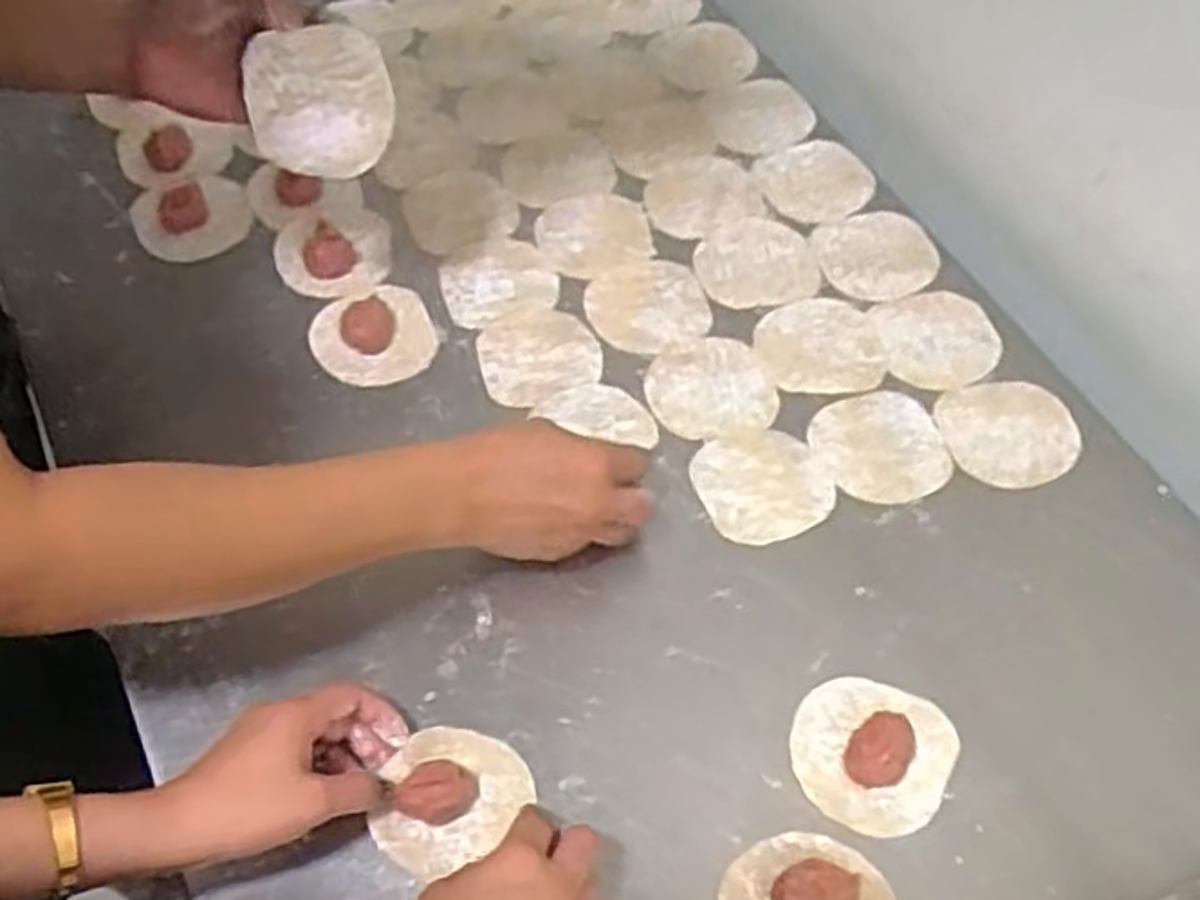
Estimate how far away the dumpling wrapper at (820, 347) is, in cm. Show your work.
Endpoints: (753, 347), (882, 347)
Actual size ≈ 8.4 cm
Size in the image = 882 − 753 = 129 px
Focal length ≈ 1080 px
Distance = focal length × actual size / size in the image = 1080 × 8.4 / 129 = 70.3 cm
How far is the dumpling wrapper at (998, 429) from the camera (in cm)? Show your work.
Endpoints: (940, 435), (1081, 436)
Actual size ≈ 8.7 cm
Size in the image = √((1081 − 940)² + (436 − 435)²) = 141 px
Distance = focal length × actual size / size in the image = 1080 × 8.7 / 141 = 66.6 cm
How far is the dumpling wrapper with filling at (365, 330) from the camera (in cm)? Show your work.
Endpoints: (308, 336), (439, 337)
Actual size ≈ 8.7 cm
Size in the image = √((439 − 308)² + (337 − 336)²) = 131 px
Distance = focal length × actual size / size in the image = 1080 × 8.7 / 131 = 71.7 cm
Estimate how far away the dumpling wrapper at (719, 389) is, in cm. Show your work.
Endpoints: (643, 393), (778, 393)
Actual size ≈ 8.6 cm
Size in the image = 778 − 643 = 135 px
Distance = focal length × actual size / size in the image = 1080 × 8.6 / 135 = 68.8 cm
